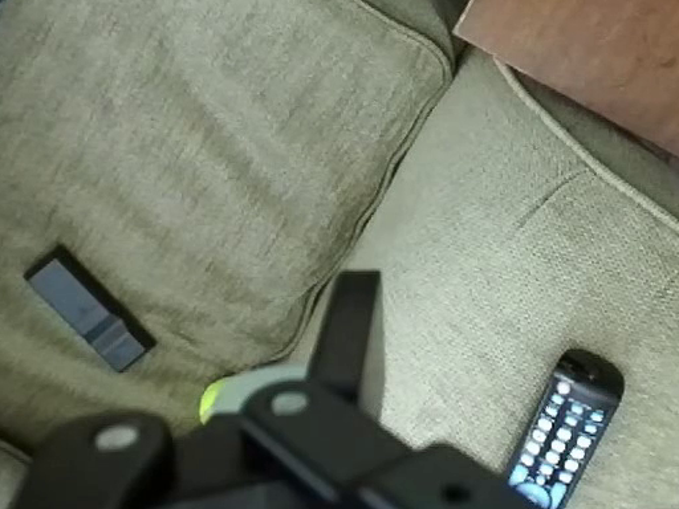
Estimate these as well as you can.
What's the camera's distance to pixel (x=511, y=129)?
[1] 129.5 cm
[2] 71.2 cm
=> 2
Quick one: depth of pixel (x=191, y=4)?
[1] 42.6 cm
[2] 82.4 cm
[3] 159.1 cm
=> 2
how far is pixel (x=191, y=4) from pixel (x=178, y=500) in real life
[1] 156.7 cm
[2] 75.6 cm
=> 2
Figure out the depth difference between pixel (x=55, y=150) and the closer pixel (x=544, y=329)
[1] 40.6 cm
[2] 11.9 cm
[3] 22.0 cm
=> 3
Checking: how far is pixel (x=178, y=500) from my camera right now?
[1] 11.3 cm
[2] 5.4 cm
=> 1
From the camera, how far is pixel (x=476, y=145)?
[1] 51.7 cm
[2] 106.4 cm
[3] 36.1 cm
[4] 74.2 cm
=> 4
Please tell me the depth of pixel (x=64, y=347) as seen from the camera.
[1] 141.5 cm
[2] 97.2 cm
[3] 66.7 cm
=> 2
